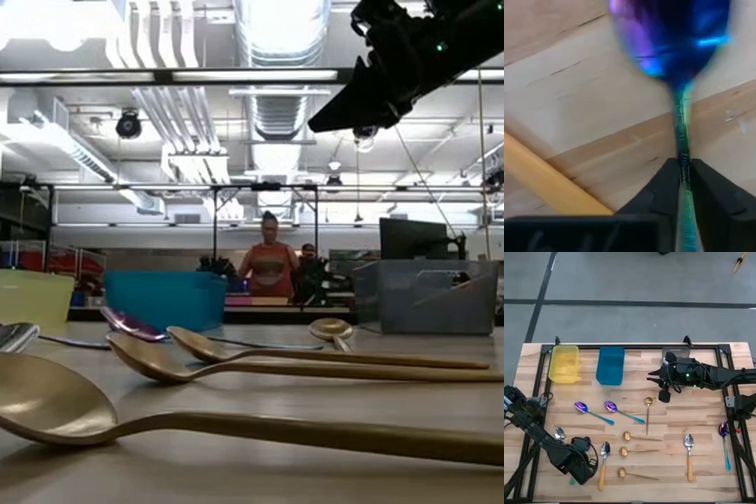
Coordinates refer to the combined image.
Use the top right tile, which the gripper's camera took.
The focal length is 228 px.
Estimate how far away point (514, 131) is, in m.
0.101
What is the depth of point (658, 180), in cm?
8.0
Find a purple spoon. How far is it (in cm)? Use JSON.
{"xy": [672, 42], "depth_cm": 8.6}
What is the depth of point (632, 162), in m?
0.106
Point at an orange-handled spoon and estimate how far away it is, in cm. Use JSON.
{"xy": [523, 157], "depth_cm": 10.1}
